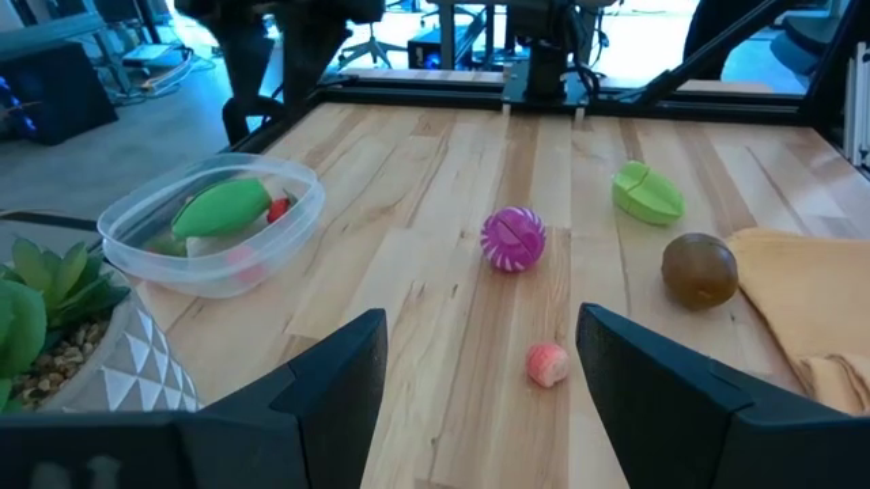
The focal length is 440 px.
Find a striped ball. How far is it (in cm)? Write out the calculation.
Pixel: (511, 232)
Edge pixels: (481, 239), (544, 239)
Span in pixels = 544 - 481 = 63 px
Actual span ~ 5.2 cm
Depth = focal length * actual span / span in pixels = 440 * 5.2 / 63 = 36.3 cm
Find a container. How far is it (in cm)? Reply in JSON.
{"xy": [222, 273], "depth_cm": 33.6}
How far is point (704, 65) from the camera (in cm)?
58.0
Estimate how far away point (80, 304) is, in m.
0.18
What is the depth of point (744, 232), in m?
0.39
